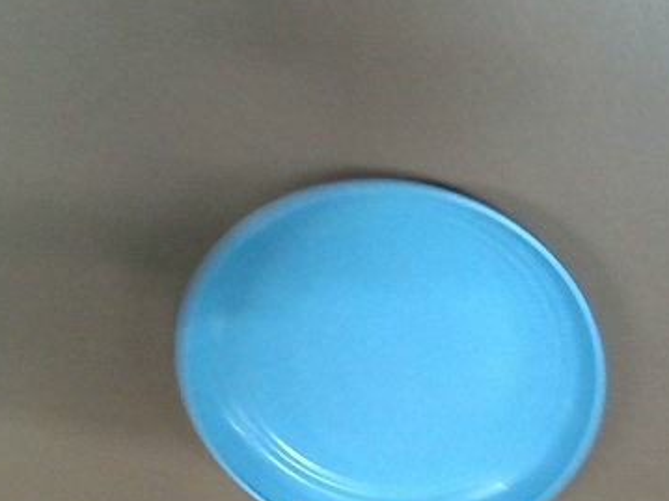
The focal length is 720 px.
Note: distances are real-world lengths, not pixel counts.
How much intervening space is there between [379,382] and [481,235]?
0.093 metres

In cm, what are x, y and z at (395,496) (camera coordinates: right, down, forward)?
(3.2, 13.0, 37.2)

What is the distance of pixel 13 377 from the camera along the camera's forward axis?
402mm

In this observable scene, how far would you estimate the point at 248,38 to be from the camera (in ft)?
1.022

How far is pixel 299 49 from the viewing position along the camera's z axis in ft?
1.015

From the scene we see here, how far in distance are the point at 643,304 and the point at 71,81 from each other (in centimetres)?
27.8

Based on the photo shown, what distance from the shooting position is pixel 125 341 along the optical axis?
1.244 feet

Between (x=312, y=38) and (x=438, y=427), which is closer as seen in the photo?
(x=312, y=38)

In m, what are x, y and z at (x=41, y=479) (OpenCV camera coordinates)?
(-0.173, 0.136, 0.427)

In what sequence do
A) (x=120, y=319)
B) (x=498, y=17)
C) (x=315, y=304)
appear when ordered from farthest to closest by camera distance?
(x=120, y=319), (x=315, y=304), (x=498, y=17)

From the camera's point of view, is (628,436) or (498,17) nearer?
(498,17)

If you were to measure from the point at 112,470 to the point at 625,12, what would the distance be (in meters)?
0.353

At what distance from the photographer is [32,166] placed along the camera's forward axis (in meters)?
0.352

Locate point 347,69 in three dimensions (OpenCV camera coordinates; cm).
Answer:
(0.6, -7.6, 30.8)

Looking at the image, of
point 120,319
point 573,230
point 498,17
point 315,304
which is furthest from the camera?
point 120,319

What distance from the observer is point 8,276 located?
14.87 inches

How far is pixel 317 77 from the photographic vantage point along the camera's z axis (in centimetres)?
31.2

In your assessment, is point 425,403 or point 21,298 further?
point 21,298

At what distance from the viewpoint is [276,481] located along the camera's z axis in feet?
1.228

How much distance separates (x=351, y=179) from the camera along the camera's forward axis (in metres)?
0.325

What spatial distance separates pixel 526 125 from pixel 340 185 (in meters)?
0.083

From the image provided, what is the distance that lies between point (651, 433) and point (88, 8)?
32.7 centimetres

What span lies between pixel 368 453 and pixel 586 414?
0.112m
